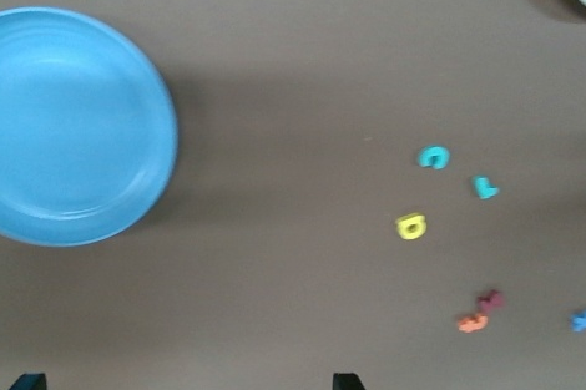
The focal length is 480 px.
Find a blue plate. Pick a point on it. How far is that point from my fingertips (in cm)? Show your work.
Where the fingertips would meet: pixel (191, 383), depth ~ 16.4 cm
Blue plate: pixel (48, 127), depth ~ 40.3 cm
Ahead = object depth - fingertip depth = 40.3 - 16.4 = 23.9 cm
Right of the fingertips ~ -13.5 cm
Down from the fingertips ~ -12.4 cm
Distance = sqrt(ahead**2 + right**2 + down**2) = sqrt(23.9**2 + (-13.5)**2 + (-12.4)**2) = 30.1 cm
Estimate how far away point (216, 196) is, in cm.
45.4
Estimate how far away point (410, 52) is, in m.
0.424
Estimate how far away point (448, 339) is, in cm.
55.9
